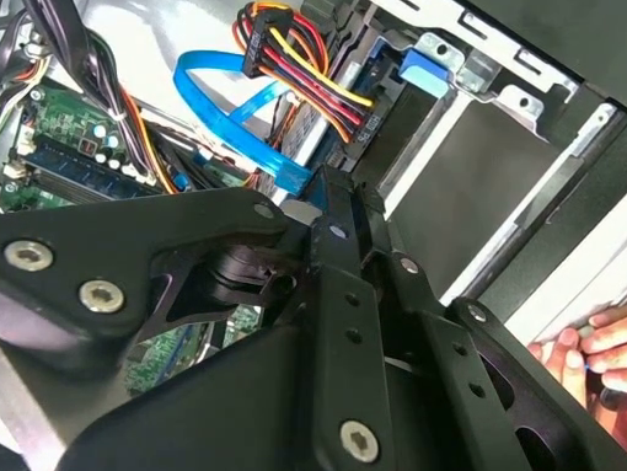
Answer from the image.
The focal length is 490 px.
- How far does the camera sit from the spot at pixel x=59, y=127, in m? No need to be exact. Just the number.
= 0.31
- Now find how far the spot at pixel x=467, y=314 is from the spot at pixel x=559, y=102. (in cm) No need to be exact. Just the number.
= 9
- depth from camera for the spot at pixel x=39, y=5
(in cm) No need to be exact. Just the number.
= 18
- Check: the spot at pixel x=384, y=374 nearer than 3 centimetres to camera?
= no
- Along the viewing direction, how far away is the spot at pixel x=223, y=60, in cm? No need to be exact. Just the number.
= 20
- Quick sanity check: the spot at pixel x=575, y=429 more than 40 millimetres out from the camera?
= yes
